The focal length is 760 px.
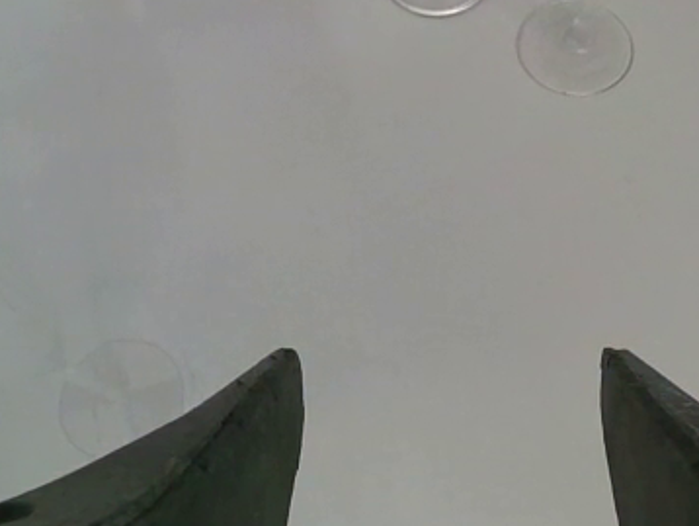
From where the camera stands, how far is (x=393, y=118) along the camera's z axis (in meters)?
0.43

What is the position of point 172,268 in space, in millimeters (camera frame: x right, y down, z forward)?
(-90, 3, 413)

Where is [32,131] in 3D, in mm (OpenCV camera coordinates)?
(-176, -73, 454)

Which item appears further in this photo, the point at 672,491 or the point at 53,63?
the point at 53,63

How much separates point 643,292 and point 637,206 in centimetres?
5.0

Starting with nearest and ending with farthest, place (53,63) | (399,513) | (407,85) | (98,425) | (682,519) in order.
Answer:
1. (682,519)
2. (399,513)
3. (98,425)
4. (407,85)
5. (53,63)

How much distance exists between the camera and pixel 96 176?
1.440ft

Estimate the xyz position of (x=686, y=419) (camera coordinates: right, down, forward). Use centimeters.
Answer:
(4.6, 2.1, 9.8)

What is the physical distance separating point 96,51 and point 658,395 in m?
0.43

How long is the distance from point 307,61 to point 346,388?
0.20 meters

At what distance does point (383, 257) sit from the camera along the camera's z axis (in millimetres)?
403

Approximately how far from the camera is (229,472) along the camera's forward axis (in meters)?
0.10

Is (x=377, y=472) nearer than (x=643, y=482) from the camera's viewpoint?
No

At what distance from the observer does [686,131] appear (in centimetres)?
41.1

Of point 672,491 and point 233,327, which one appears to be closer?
point 672,491

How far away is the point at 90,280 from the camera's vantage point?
16.37 inches

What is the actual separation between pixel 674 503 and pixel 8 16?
49.6 centimetres

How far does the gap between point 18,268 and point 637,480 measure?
0.38m

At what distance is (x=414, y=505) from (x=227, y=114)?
0.783 ft

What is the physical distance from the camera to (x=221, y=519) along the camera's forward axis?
101mm

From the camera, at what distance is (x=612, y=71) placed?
0.43 meters

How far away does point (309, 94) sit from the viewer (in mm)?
445

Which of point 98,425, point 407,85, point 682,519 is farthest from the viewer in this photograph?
point 407,85
